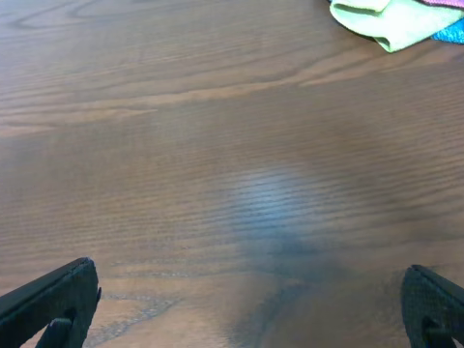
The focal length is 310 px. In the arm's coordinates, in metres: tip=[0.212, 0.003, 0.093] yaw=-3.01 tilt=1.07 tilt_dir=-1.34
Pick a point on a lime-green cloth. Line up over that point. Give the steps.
Lime-green cloth: at (399, 25)
Spot straight below the gripper: (279, 340)
Error right in the image ≈ 0.131 m
Error up in the image ≈ 0.262 m
Image right, in the arm's axes = (cos(yaw), sin(yaw)) = (cos(-3.01), sin(-3.01)) = (-0.991, -0.131)
Image up, in the arm's axes = (-sin(yaw), cos(yaw)) = (0.131, -0.991)
Move = error right × image right + error up × image up = 0.131 × (-0.991, -0.131) + 0.262 × (0.131, -0.991) = (-0.095, -0.277) m
Target = tip + move = (0.212, 0.003) + (-0.095, -0.277) = (0.117, -0.274) m
Length of the move = √((-0.095)² + (-0.277)²) = 0.293 m
Lined up already (within 0.02 m)? 0.293 ≥ 0.02, so no
